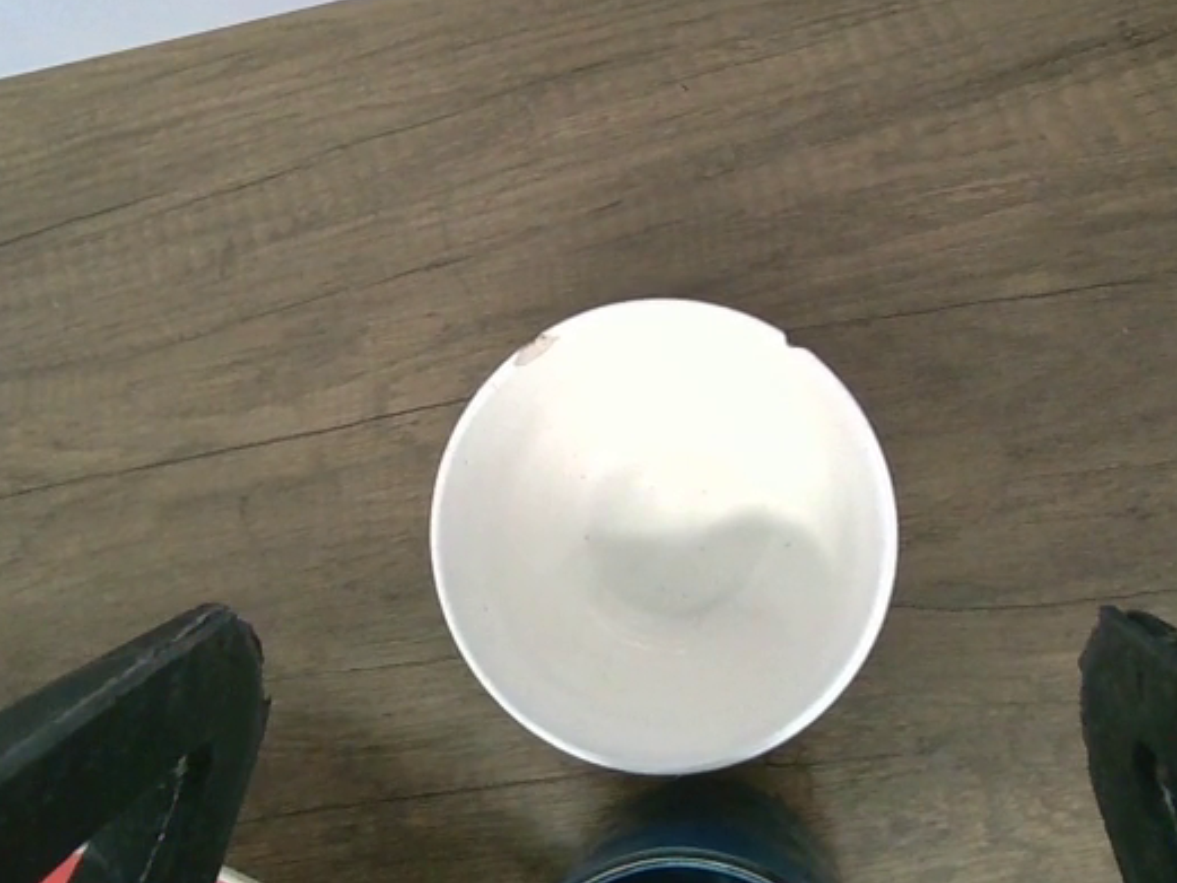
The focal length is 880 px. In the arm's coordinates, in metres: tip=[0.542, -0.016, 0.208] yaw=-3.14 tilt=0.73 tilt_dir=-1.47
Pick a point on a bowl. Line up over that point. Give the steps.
Bowl: pixel (665, 518)
Spot straight below the gripper: (722, 624)
Error right in the image ≈ -0.017 m
Error up in the image ≈ 0.032 m
Image right, in the arm's axes = (cos(yaw), sin(yaw)) = (cos(-3.14), sin(-3.14)) = (-1.000, -0.002)
Image up, in the arm's axes = (-sin(yaw), cos(yaw)) = (0.002, -1.000)
Move = error right × image right + error up × image up = -0.017 × (-1.000, -0.002) + 0.032 × (0.002, -1.000) = (0.017, -0.032) m
New position = tip + move = (0.542, -0.016) + (0.017, -0.032) = (0.559, -0.048) m
Length of the move = √(0.017² + (-0.032)²) = 0.036 m
Lined up before the move (within 0.02 m)? 0.036 ≥ 0.02, so no
